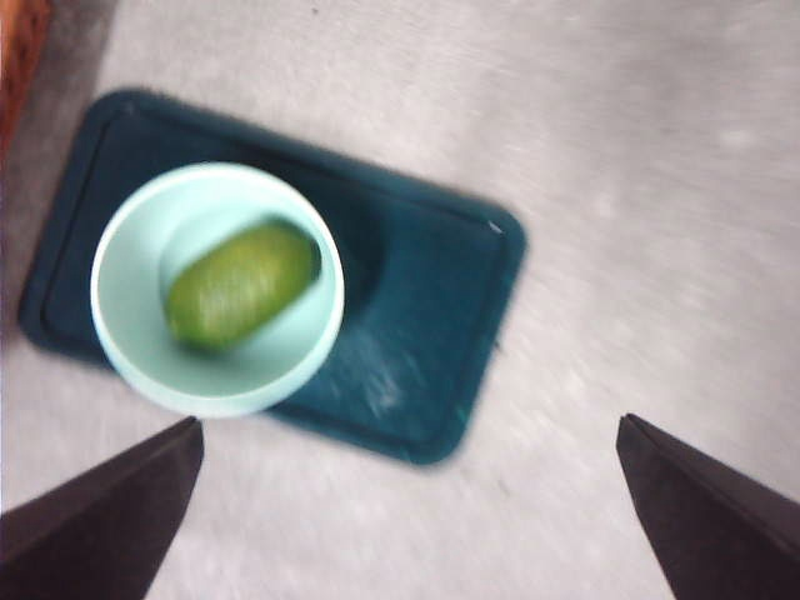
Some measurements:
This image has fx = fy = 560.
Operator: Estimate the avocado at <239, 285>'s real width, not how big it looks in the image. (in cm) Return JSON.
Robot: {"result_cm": 4.5}
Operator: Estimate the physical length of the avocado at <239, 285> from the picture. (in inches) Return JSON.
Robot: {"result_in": 3.4}
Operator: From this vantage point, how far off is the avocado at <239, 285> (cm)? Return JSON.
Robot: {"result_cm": 28.2}
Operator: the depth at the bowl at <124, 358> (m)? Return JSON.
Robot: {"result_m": 0.274}
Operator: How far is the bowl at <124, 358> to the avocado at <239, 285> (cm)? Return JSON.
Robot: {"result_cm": 6.4}
